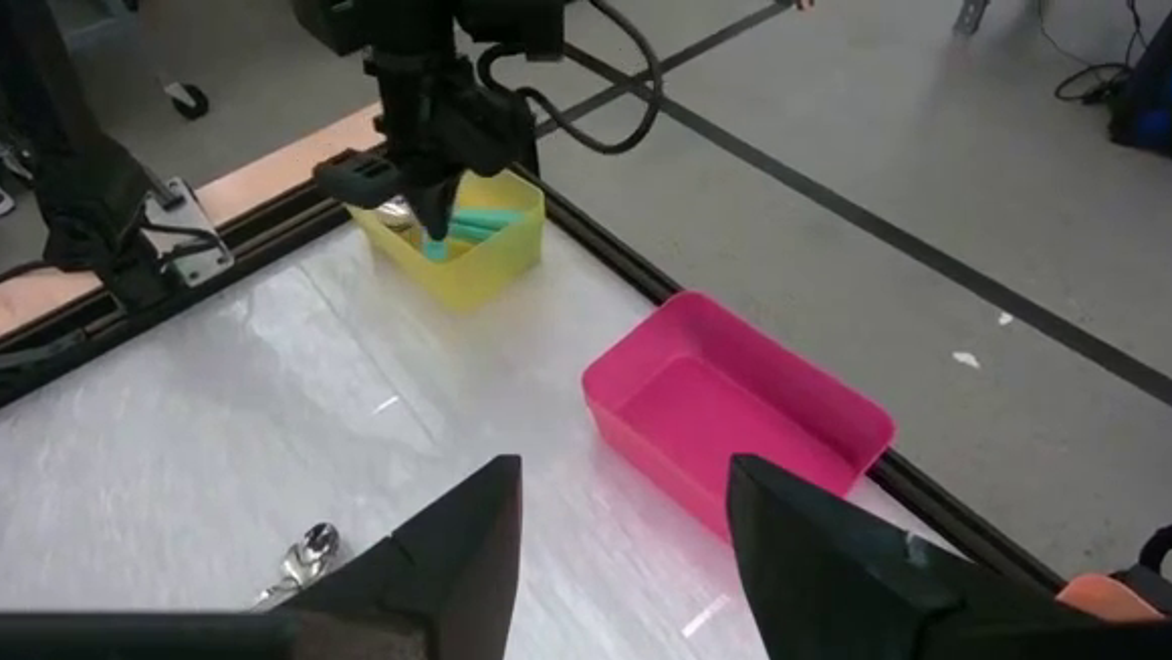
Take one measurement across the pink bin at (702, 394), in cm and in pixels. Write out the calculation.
True span ≈ 13.4 cm
Edges: (668, 491), (785, 350)
Apparent span = √((785 − 668)² + (491 − 350)²) = 183 px
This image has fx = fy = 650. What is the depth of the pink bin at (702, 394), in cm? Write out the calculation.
Depth = focal length × true span / apparent span = 650 × 13.4 / 183 = 47.6 cm
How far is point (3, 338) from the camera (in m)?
0.622
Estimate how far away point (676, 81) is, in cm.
235.4
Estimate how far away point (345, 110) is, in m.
2.451
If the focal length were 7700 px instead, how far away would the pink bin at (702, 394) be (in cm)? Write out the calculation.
Depth = focal length × true span / apparent span = 7700 × 13.4 / 183 = 563.8 cm
